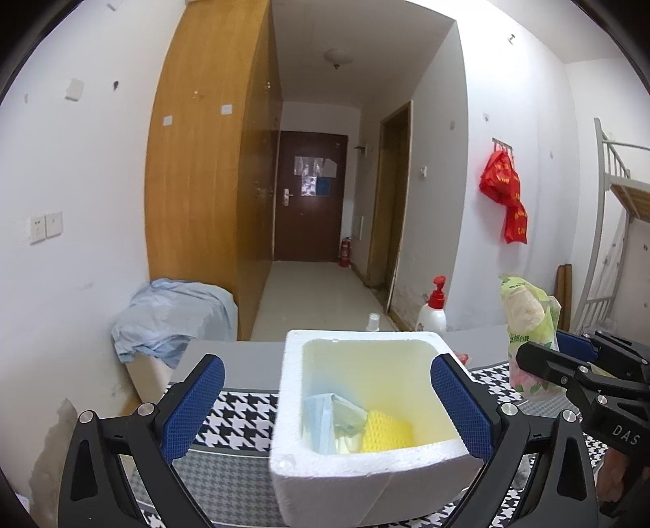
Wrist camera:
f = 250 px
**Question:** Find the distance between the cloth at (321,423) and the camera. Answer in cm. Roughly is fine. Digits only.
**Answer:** 23

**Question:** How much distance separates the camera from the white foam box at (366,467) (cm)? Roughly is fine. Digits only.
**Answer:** 12

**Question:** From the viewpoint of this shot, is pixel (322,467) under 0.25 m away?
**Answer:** yes

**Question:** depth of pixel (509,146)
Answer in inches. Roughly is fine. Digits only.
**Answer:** 45

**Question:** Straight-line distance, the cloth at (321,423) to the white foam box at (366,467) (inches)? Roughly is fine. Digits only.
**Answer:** 5

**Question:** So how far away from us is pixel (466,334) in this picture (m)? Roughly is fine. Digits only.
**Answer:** 0.59

